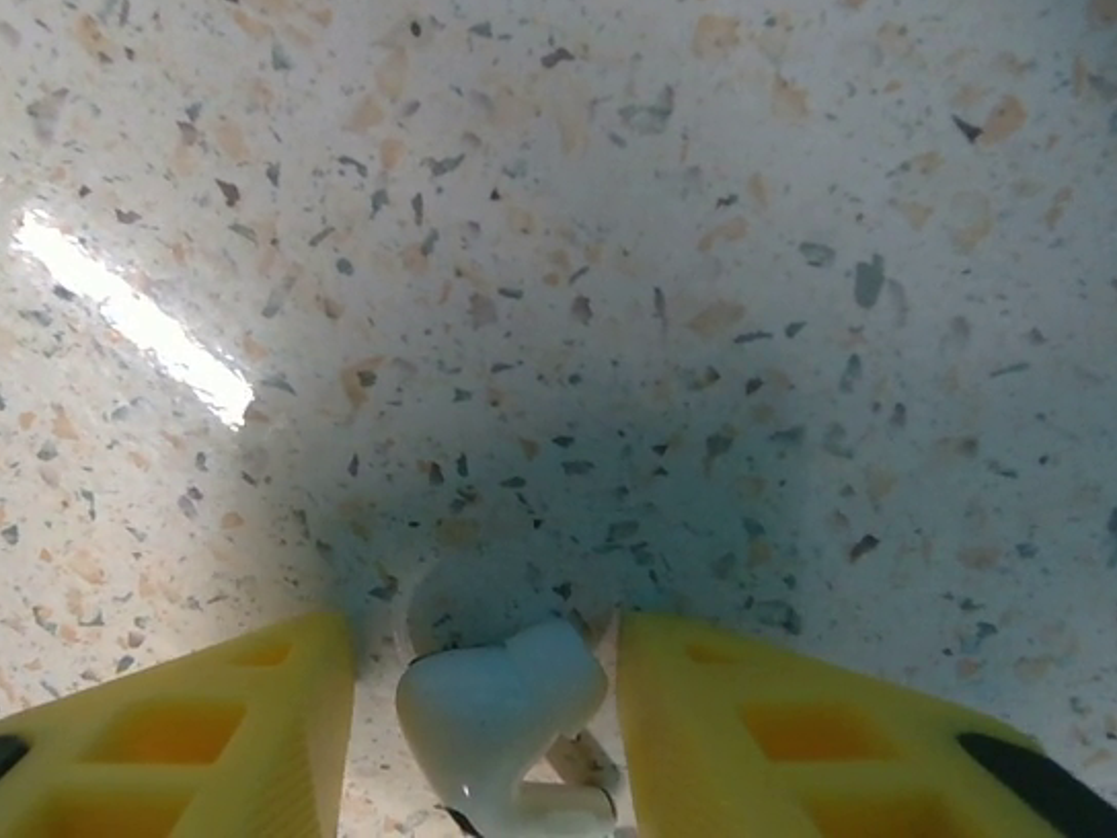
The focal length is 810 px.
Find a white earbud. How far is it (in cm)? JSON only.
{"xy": [499, 705], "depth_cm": 8.4}
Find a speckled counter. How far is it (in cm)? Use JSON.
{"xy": [428, 161], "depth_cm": 7.7}
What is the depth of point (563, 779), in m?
0.099
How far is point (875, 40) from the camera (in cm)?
7.1
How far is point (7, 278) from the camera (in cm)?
8.4
